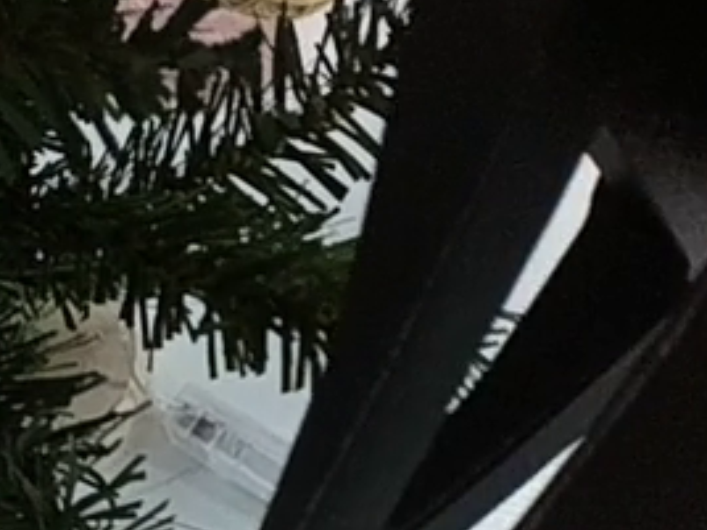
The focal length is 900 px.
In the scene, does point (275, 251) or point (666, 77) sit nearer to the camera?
point (666, 77)

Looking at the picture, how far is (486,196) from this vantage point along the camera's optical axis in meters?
0.07

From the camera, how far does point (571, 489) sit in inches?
2.51

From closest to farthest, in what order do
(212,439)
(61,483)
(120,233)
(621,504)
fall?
(621,504) → (61,483) → (120,233) → (212,439)

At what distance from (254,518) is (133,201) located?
0.21 m

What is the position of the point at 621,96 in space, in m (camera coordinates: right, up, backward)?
(0.022, 0.014, -0.071)

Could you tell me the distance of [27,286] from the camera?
0.15 metres

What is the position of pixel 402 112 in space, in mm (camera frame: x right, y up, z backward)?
(4, 13, -76)

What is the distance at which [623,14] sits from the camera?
67mm

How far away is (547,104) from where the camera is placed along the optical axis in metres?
0.07

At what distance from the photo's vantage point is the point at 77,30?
8.8cm

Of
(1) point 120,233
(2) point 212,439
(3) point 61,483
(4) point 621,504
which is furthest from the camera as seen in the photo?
(2) point 212,439

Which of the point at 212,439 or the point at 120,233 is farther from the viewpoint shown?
the point at 212,439

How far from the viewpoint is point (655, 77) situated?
0.233ft

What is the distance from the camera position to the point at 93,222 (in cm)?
14.9

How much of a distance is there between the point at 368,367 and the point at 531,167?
22 mm

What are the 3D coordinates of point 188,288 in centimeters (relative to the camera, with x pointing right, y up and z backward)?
(-2.6, -0.4, -14.3)

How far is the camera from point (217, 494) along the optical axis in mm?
330

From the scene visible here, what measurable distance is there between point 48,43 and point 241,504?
0.875 ft

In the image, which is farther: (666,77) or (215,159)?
(215,159)

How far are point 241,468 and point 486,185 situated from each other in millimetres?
267
